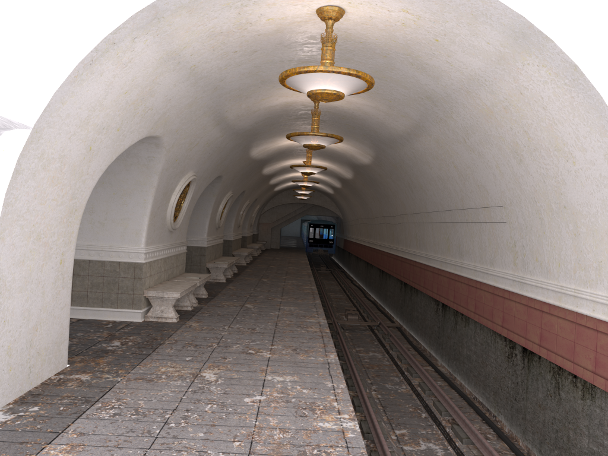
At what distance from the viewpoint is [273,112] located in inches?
399

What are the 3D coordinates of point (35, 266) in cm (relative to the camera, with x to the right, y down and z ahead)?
(-259, 37, 507)

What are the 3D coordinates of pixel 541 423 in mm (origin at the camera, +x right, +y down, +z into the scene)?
(2977, 2449, 6592)

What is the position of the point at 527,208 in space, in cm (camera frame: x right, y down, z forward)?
(286, -25, 674)

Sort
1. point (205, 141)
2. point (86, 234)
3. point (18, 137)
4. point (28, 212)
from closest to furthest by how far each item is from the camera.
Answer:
point (28, 212) < point (18, 137) < point (86, 234) < point (205, 141)

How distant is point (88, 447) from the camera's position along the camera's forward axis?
155 inches

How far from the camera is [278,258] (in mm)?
25801

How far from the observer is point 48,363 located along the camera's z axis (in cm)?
549

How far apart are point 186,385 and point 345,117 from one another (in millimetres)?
6762

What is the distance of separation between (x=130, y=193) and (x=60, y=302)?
10.4 feet

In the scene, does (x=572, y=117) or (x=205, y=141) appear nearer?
(x=572, y=117)

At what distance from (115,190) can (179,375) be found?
3.86m

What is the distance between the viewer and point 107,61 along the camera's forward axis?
4662 millimetres

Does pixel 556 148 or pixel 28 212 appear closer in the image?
pixel 28 212

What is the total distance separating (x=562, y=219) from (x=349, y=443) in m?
3.54

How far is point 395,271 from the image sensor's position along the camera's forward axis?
16110 mm

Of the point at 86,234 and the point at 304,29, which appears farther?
the point at 86,234

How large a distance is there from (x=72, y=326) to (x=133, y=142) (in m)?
3.26

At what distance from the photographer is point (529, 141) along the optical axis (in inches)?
233

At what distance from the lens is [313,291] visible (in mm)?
13803

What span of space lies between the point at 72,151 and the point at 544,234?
214 inches

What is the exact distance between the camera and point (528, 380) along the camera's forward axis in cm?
703

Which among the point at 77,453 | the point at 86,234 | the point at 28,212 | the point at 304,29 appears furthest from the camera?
the point at 86,234
